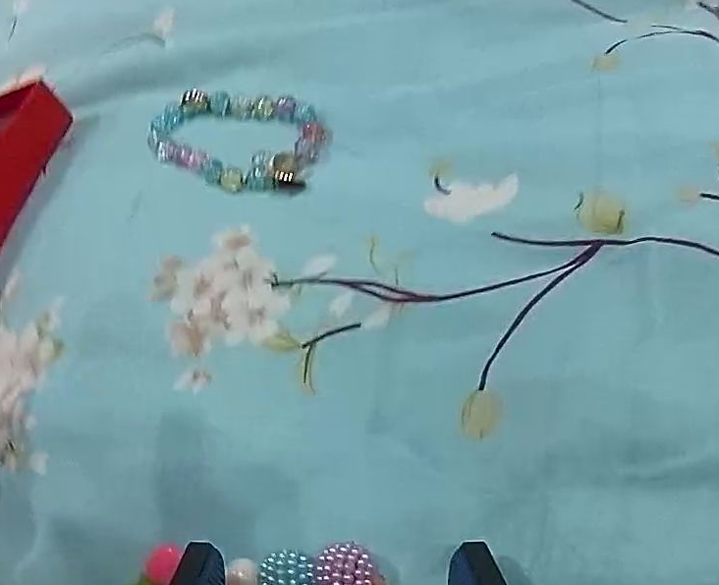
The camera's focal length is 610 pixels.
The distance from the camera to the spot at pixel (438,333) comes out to 14.9 centimetres.
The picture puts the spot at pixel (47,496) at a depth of 15.1 centimetres.
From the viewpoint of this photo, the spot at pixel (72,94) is 26.7 centimetres away.
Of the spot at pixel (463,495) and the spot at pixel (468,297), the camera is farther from the spot at pixel (468,297).
